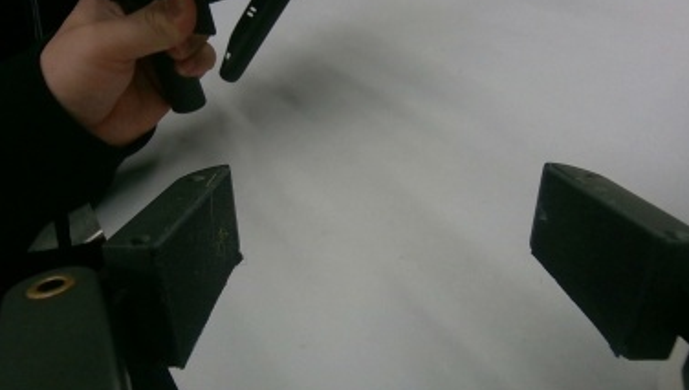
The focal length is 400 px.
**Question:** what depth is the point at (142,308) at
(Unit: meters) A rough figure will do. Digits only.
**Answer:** 0.07

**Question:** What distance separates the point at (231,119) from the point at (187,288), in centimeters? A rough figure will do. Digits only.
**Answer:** 25

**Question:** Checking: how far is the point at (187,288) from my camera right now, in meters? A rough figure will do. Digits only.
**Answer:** 0.08

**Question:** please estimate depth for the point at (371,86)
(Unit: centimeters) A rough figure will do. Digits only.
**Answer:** 28

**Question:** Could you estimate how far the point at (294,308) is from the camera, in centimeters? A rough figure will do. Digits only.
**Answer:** 20

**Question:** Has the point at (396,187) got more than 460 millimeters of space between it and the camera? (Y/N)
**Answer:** N

